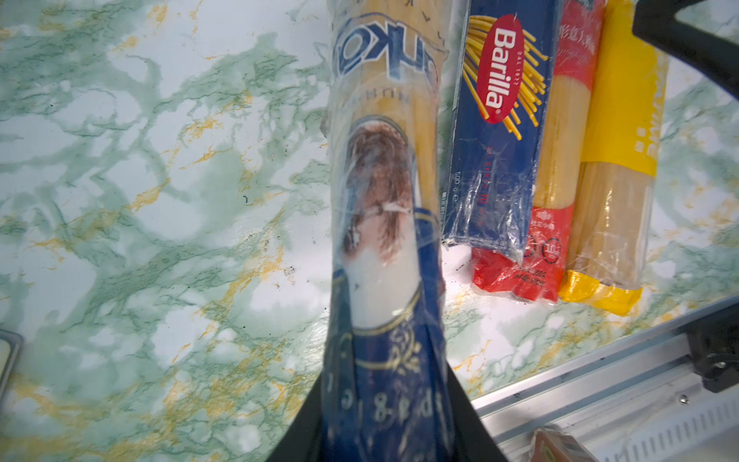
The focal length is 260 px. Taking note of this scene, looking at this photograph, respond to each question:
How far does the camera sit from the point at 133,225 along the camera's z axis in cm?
21.0

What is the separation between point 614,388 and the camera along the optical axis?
0.875ft

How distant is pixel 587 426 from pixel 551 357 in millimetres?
77

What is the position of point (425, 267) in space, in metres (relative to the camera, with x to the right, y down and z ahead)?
(0.010, 0.013, 0.066)

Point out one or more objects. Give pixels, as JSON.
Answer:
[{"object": "clear spaghetti bag", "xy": [380, 160]}]

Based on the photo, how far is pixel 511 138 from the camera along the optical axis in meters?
0.194

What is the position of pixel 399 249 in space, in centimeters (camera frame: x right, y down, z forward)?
(0.3, 0.8, 6.5)

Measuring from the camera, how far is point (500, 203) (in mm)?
194

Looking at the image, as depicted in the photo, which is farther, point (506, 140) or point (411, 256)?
point (506, 140)

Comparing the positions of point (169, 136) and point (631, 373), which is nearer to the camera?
point (169, 136)

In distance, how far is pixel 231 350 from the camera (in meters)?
0.219

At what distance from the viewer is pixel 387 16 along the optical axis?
3.55 inches

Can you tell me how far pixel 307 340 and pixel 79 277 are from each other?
7.26 inches

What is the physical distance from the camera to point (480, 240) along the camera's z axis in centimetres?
20.0

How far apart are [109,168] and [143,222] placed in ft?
0.156

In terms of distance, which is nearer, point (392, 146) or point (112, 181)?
point (392, 146)

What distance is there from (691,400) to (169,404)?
510 mm

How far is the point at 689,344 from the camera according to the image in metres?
0.279
